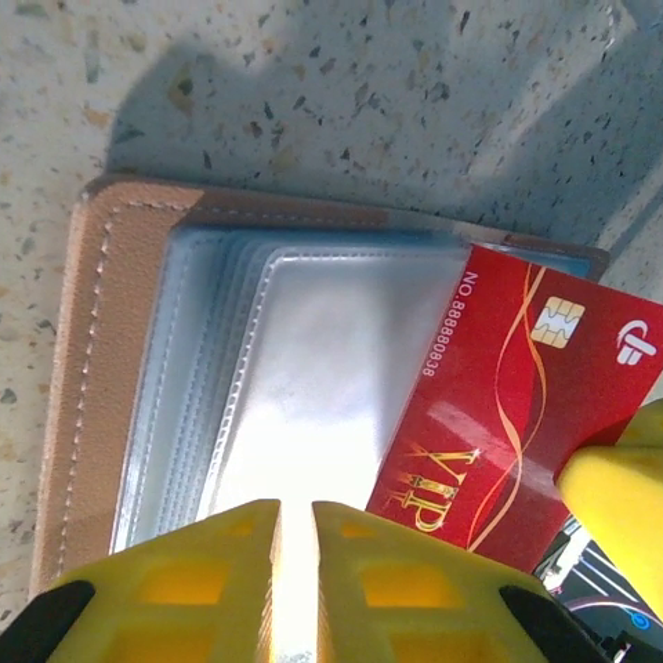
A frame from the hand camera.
After the wrist spins the camera 360 degrees about its viewing axis, where does the card holder at pixel (111, 401) appear, left or right?
left
Should the camera swing left or right to carry the red card at pixel (510, 401) away from the centre of the view?
left
Does the red card at pixel (510, 401) appear somewhere other than right of the photo's centre?
no
